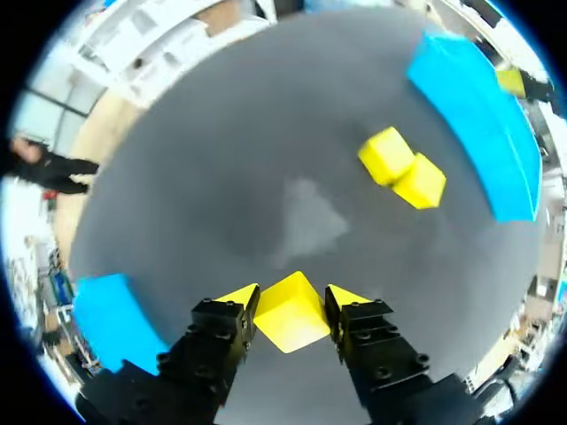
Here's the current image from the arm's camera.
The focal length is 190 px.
Distance of the surface at [412, 214] from camera < 200 millimeters? Return a boolean.
True
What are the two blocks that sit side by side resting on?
They are resting on a dark grey surface.
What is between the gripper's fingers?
The gripper is holding a yellow cube.
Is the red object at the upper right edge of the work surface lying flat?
That object is bright blue, not red.
